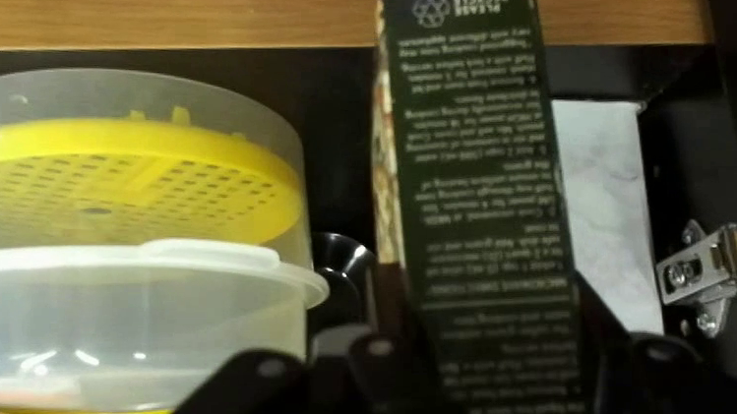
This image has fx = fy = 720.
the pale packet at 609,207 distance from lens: 280 millimetres
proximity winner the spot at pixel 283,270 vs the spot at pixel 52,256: the spot at pixel 52,256
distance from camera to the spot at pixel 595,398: 141 millimetres
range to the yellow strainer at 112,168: 247 millimetres
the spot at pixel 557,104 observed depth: 291 millimetres
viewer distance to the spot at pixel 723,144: 253 millimetres
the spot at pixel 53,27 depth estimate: 240 millimetres
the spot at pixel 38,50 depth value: 238 millimetres
